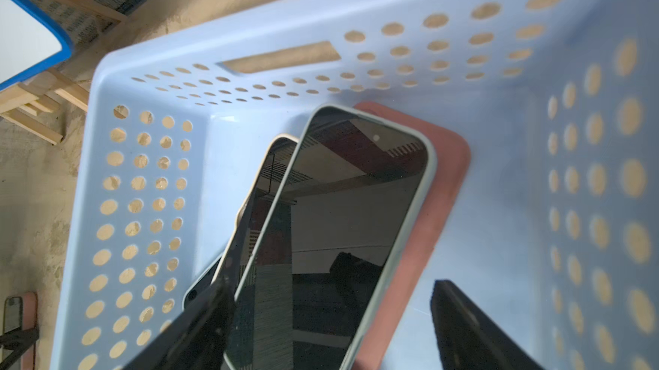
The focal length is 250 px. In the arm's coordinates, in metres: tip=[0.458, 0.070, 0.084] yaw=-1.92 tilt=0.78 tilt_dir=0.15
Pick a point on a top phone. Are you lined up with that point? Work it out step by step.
Top phone: pixel (349, 221)
Where the gripper would land if it went straight down: (361, 276)
Offset right in the picture ≈ -0.007 m
Offset up in the picture ≈ 0.024 m
Picture right, in the arm's axes = (cos(yaw), sin(yaw)) = (cos(-1.92), sin(-1.92)) = (-0.342, -0.940)
Picture up, in the arm's axes = (-sin(yaw), cos(yaw)) = (0.940, -0.342)
Move = offset right * picture right + offset up * picture up = -0.007 * (-0.342, -0.940) + 0.024 * (0.940, -0.342) = (0.025, -0.002) m
Goal = tip + move = (0.458, 0.070) + (0.025, -0.002) = (0.483, 0.068) m
Distance to move = sqrt(0.025^2 + (-0.002)^2) = 0.025 m
Lined up (within 0.02 m)? 0.025 >= 0.02, so no
